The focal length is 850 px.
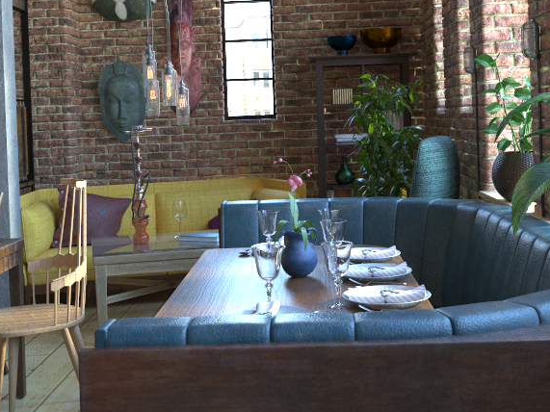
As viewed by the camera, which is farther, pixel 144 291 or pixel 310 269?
pixel 144 291

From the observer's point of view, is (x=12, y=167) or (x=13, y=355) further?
(x=12, y=167)

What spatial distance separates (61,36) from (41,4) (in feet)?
0.92

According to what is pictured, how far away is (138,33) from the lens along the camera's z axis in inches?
260

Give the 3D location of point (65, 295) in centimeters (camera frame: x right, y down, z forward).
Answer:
(-152, 64, 623)

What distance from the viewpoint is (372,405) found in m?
1.71

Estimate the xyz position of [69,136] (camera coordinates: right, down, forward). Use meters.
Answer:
(-1.54, -0.52, 6.35)

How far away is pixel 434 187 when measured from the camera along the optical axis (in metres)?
4.34

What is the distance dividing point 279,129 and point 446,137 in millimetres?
2199

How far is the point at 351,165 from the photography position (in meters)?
6.64

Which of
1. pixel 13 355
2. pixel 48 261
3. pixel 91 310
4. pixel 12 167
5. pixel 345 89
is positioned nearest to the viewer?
pixel 13 355

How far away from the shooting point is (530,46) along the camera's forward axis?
3155mm

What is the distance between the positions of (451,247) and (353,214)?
21.2 inches

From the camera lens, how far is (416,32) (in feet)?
21.3

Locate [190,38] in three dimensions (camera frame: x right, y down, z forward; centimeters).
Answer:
(-66, -130, 652)

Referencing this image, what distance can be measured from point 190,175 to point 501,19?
316 cm

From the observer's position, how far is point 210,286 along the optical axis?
2.97 meters

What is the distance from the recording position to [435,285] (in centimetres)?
383

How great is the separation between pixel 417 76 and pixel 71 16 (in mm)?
2709

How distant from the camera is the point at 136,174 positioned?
506 centimetres

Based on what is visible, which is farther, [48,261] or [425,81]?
[425,81]

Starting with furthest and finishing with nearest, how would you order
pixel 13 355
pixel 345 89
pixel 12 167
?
pixel 345 89 > pixel 12 167 > pixel 13 355

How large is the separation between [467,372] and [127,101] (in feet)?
17.2
